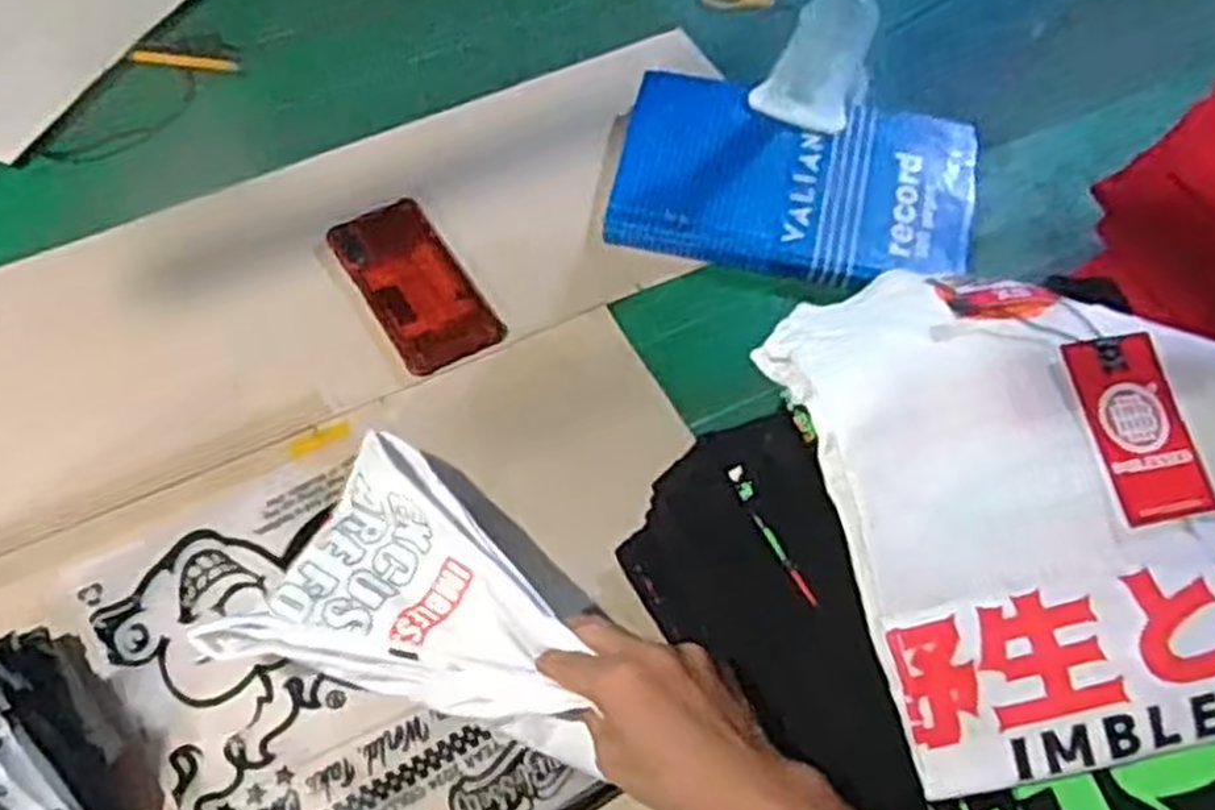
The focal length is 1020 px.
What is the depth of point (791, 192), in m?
0.804
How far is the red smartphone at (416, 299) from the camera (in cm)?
79.7
